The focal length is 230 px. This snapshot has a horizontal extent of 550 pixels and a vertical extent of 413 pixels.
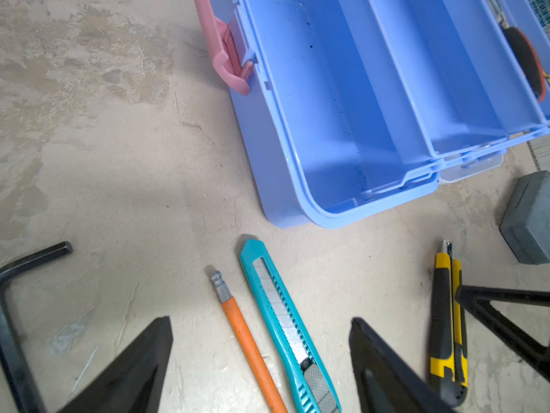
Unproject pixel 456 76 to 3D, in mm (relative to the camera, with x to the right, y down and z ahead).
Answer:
(173, -116, 231)

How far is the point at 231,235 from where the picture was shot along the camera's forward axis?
0.193 m

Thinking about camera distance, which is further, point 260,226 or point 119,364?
point 260,226

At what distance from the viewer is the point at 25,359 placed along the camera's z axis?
12.4cm

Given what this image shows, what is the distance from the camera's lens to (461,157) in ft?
0.637

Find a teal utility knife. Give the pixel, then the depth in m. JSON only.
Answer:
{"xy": [284, 329], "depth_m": 0.187}

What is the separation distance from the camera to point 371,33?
0.595 feet

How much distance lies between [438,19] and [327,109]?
0.123 meters

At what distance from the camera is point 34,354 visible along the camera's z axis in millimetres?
126

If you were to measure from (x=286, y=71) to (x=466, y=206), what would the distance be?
317 mm

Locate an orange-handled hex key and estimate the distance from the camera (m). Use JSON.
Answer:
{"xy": [245, 339], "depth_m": 0.171}

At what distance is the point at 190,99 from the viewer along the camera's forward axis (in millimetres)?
203

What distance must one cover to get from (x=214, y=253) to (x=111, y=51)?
0.181m

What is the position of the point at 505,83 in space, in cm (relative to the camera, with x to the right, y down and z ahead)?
(18.1, -9.1, 19.4)

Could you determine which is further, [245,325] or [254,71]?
[245,325]

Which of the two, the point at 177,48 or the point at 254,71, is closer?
the point at 254,71

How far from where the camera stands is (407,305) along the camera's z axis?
26.2cm

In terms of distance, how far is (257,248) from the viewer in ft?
0.623

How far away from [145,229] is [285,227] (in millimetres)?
112
